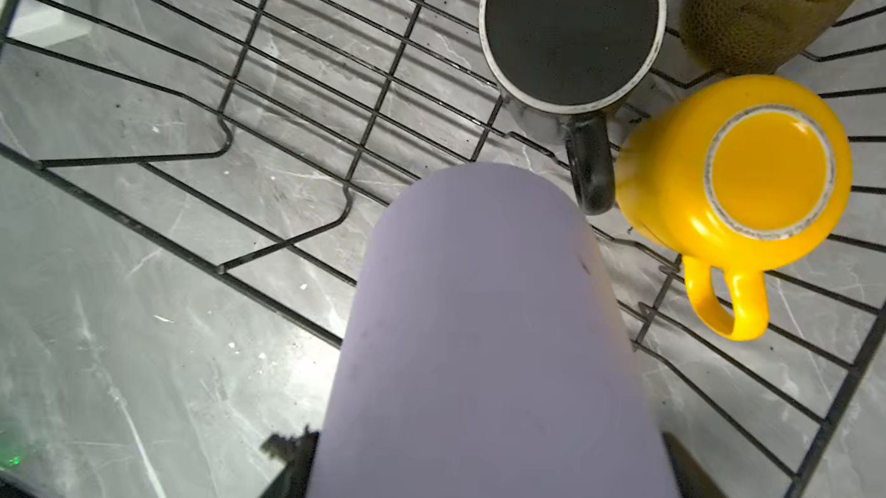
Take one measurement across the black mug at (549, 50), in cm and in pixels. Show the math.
True size ≈ 7.2 cm
Edge pixels: (479, 29), (642, 78)
Size in the image = √((642 − 479)² + (78 − 29)²) = 170 px
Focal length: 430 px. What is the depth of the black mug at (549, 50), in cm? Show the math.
Depth = focal length × true size ÷ size in the image = 430 × 7.2 ÷ 170 = 18.2 cm
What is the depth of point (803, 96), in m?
0.175
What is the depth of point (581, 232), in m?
0.115
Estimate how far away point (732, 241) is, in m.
0.179
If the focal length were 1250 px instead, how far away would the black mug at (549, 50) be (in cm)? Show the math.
Depth = focal length × true size ÷ size in the image = 1250 × 7.2 ÷ 170 = 52.9 cm
